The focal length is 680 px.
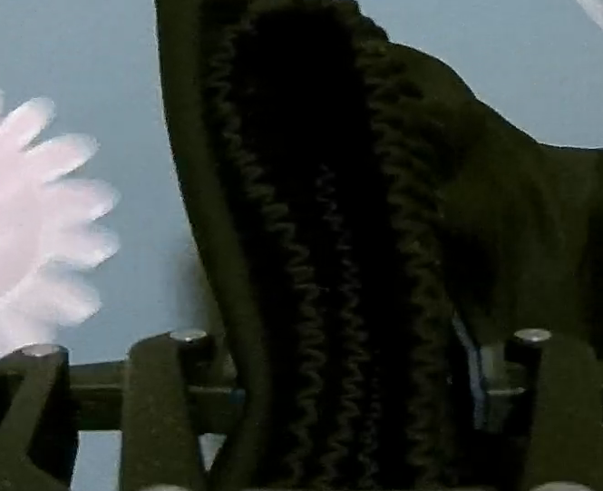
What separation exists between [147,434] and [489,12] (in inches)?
15.67

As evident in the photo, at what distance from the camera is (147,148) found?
0.936 feet

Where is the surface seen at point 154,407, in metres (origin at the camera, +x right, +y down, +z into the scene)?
(-0.019, 0.021, 0.086)

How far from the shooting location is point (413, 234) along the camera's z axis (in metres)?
0.110

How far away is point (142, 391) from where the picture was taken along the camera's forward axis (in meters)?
0.090

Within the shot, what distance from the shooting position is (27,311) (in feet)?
0.777

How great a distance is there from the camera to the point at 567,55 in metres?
0.415

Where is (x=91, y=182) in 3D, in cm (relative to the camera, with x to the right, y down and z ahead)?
(-8.7, -2.4, 26.9)

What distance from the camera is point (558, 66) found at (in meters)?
0.405

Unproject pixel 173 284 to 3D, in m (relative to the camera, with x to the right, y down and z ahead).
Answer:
(-0.050, 0.016, 0.261)

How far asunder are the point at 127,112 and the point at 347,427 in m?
0.224

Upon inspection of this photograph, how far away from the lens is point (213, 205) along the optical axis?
113 mm

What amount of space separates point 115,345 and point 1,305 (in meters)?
0.046

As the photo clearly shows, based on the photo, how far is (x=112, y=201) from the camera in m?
0.269

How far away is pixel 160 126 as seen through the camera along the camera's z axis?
29.2 cm
